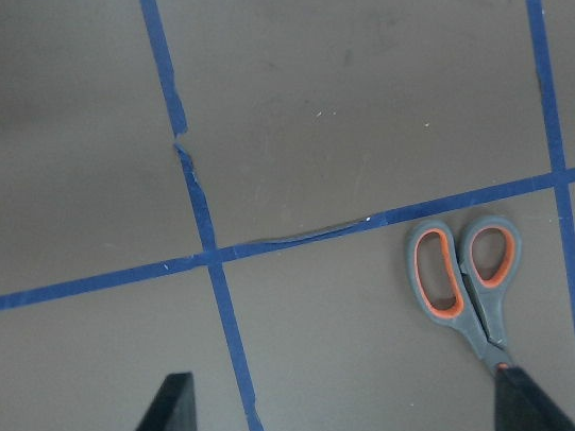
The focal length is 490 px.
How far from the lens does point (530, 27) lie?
0.305 metres

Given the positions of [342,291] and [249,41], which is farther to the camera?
[342,291]

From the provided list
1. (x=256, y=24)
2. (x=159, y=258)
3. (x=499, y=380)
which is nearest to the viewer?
(x=499, y=380)

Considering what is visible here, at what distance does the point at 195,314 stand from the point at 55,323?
0.092 metres

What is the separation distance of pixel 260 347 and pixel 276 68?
0.185 metres

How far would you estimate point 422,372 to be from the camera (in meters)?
0.343

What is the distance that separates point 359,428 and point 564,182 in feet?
0.721

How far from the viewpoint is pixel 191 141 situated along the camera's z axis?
316mm

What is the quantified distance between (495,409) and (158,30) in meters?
0.274

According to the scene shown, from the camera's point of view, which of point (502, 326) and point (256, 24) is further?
point (502, 326)

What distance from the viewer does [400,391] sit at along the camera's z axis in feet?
1.132

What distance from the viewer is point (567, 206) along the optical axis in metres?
0.325

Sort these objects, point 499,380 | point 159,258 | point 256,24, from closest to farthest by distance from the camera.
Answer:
point 499,380 < point 256,24 < point 159,258

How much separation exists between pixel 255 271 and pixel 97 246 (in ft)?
0.342

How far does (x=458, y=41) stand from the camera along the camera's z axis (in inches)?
12.07

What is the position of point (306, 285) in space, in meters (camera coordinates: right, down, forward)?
(0.013, 0.047, 0.332)

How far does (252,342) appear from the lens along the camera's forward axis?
0.338 metres

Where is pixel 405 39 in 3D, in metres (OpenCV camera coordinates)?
(0.074, -0.111, 0.306)

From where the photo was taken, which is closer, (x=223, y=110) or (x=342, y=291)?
(x=223, y=110)

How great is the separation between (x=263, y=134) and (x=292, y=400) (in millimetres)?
184

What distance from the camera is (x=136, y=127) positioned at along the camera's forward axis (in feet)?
1.031

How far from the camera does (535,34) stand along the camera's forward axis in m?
0.306

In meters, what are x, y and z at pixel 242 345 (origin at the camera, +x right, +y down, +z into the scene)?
(-0.030, 0.088, 0.338)
